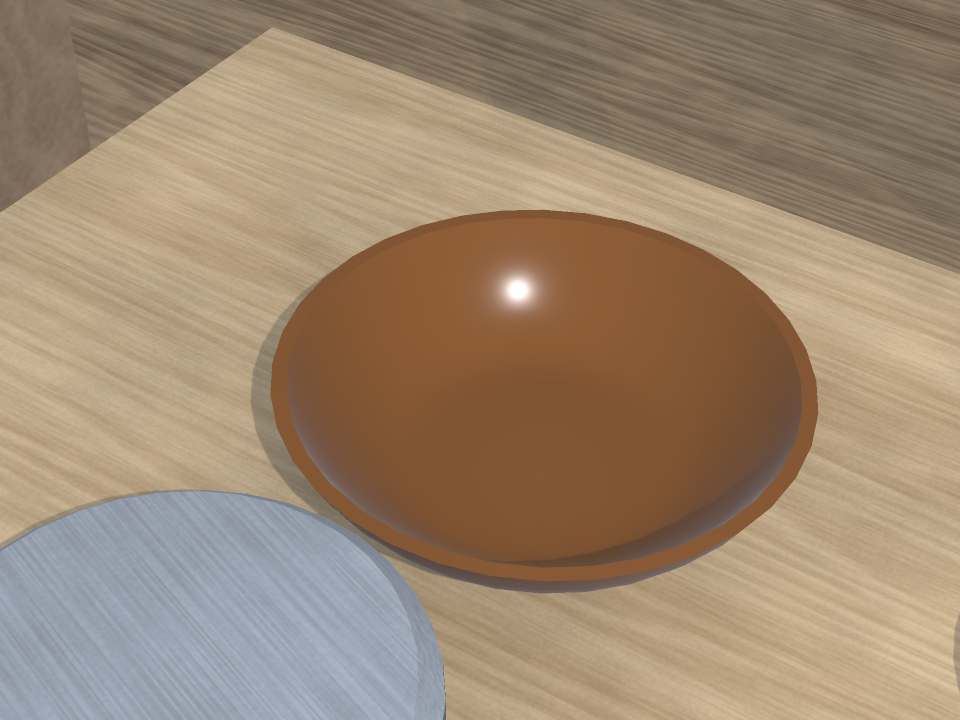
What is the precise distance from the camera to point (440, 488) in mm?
308

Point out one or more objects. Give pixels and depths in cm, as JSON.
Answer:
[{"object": "bowl", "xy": [544, 399], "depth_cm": 32.8}]

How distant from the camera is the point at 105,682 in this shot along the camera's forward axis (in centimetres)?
23.5

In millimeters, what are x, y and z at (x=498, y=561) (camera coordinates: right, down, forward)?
(3, 37, 293)

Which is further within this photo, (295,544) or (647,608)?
(647,608)

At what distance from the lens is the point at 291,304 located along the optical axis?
356 millimetres

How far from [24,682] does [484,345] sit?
133 millimetres

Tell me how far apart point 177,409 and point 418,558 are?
85 mm

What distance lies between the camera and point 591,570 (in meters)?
0.26

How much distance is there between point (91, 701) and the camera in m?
0.23

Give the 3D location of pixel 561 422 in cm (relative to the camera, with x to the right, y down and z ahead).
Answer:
(1.7, 1.3, 32.3)

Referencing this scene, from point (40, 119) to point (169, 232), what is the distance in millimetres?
170

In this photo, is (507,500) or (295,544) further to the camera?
(507,500)

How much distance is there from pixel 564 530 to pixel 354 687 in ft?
0.25

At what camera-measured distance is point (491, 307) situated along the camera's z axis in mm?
338

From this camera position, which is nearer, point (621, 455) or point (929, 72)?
point (621, 455)

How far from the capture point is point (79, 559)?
0.829 ft

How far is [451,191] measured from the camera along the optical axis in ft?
1.28
